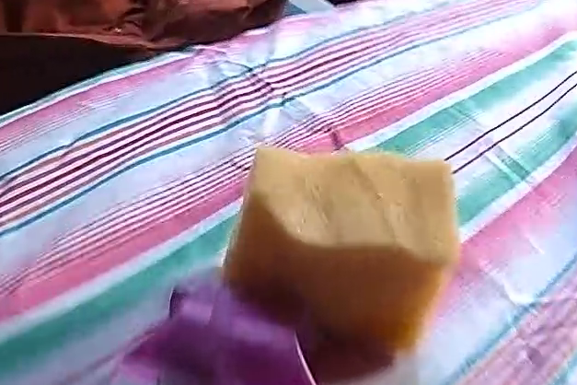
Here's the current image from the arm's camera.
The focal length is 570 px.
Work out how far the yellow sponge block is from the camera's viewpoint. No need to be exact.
Approximately 16 centimeters.
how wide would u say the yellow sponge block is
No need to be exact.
Approximately 6 centimeters.
